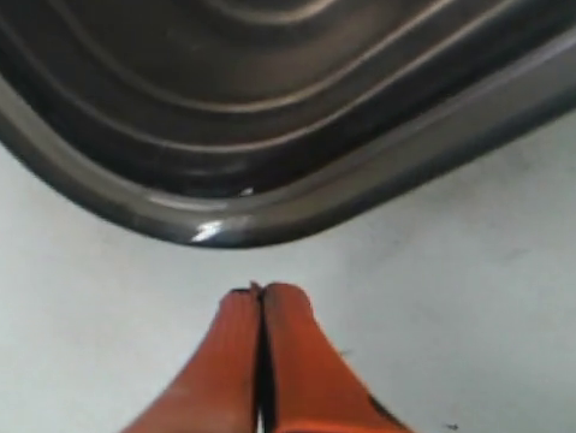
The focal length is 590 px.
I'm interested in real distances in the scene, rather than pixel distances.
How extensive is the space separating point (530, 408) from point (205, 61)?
0.440ft

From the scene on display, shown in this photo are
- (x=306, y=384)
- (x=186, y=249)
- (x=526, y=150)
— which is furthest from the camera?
(x=186, y=249)

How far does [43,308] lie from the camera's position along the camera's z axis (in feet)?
0.630

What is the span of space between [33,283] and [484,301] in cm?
13.6

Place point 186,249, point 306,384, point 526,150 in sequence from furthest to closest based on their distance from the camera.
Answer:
point 186,249 → point 526,150 → point 306,384

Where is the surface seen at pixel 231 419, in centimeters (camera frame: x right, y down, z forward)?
(-0.7, 2.4, 7.4)

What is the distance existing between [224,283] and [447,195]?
69 mm

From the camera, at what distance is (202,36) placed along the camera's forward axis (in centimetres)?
15.1

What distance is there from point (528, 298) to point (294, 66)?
88 mm

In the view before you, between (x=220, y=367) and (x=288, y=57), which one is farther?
(x=288, y=57)

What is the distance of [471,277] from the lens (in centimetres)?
16.5

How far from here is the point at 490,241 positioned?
160 millimetres

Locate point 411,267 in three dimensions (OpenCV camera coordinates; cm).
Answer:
(3.4, 1.4, 16.6)

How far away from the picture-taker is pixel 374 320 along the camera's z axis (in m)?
0.175

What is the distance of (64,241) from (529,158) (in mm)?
134

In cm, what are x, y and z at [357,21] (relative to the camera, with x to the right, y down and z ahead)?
(1.7, -4.8, 14.4)

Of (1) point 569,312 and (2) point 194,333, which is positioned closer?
(1) point 569,312

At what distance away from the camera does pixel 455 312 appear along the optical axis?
17.0 centimetres

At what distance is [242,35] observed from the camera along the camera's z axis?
149 millimetres

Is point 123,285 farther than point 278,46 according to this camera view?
Yes

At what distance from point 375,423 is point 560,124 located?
10.2cm

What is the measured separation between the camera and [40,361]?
201 mm

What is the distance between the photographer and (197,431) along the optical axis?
7.1cm
